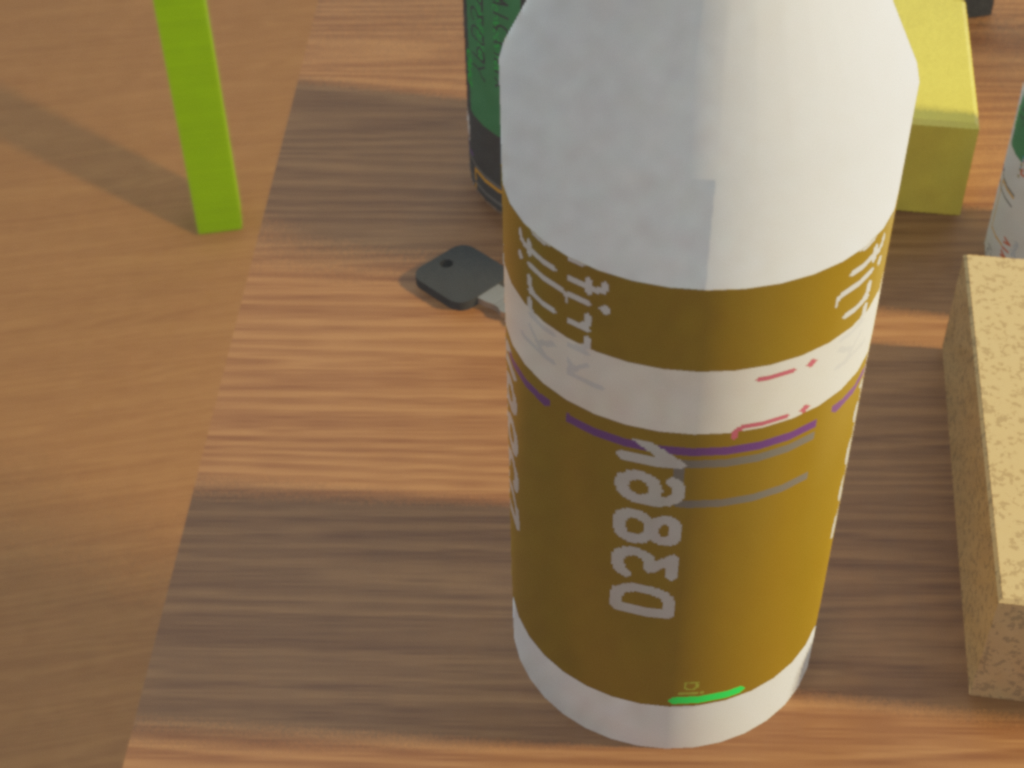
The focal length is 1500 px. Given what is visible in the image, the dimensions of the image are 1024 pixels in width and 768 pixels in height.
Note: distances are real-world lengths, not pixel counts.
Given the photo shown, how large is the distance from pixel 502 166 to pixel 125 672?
3.564 ft

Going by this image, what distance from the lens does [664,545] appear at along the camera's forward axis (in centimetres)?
27.5

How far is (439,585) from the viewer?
0.352 meters

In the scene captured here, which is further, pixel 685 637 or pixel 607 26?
pixel 685 637

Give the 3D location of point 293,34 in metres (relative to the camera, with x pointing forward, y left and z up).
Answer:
(2.041, 0.298, 0.476)

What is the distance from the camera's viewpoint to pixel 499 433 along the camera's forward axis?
0.389 m

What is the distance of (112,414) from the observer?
1.487 metres

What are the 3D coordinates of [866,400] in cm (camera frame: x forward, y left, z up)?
(39.6, -9.4, -0.4)

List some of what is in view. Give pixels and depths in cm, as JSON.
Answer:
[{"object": "key", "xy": [464, 279], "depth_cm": 43.2}]

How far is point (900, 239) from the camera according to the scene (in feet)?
1.469

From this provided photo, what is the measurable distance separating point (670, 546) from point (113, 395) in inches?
51.42

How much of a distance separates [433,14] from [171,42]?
41.62 inches

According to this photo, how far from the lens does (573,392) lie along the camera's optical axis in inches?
10.21

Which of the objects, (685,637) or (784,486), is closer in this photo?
(784,486)

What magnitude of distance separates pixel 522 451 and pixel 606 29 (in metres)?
0.093

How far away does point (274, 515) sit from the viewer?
369mm

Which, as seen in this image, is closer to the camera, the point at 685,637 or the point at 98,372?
the point at 685,637

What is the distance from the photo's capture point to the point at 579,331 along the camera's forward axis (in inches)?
9.81
